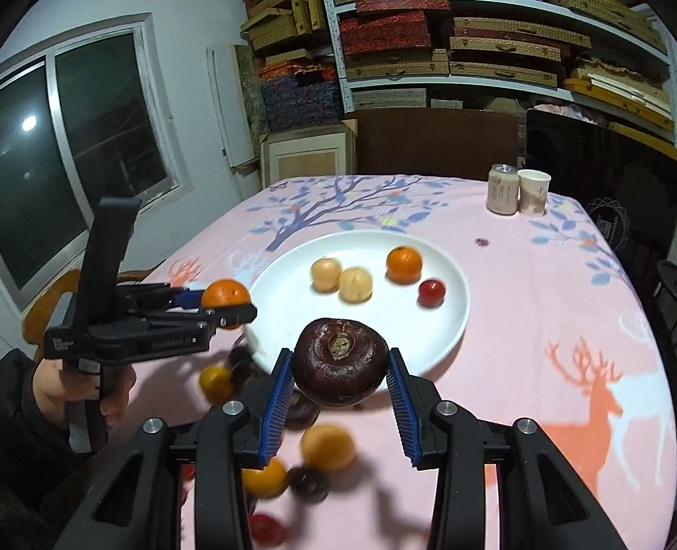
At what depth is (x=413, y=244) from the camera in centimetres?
36.9

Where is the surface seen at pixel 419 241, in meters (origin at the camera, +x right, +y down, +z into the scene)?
(0.109, -0.045, 0.363)

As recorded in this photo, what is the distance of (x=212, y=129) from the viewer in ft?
4.384

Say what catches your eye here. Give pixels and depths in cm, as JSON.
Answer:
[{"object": "dark brown fruit", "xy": [340, 360], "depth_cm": 10.8}]

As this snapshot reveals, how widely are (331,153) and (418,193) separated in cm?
98.3

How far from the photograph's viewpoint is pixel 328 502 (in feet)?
0.523

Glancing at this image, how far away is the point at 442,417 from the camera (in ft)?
0.225

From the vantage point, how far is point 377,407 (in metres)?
0.224

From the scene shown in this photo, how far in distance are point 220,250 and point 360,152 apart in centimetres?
112.4

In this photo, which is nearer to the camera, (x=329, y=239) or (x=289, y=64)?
(x=329, y=239)

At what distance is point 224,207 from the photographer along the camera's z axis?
5.138 ft

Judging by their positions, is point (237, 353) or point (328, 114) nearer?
point (237, 353)

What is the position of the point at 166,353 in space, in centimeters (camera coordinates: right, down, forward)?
(-10.8, 4.8, 14.6)

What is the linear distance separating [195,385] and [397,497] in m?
0.237

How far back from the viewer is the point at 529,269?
331mm

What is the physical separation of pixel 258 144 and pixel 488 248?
1656mm

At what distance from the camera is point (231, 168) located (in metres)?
1.538

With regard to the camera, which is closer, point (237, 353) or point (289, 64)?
point (237, 353)
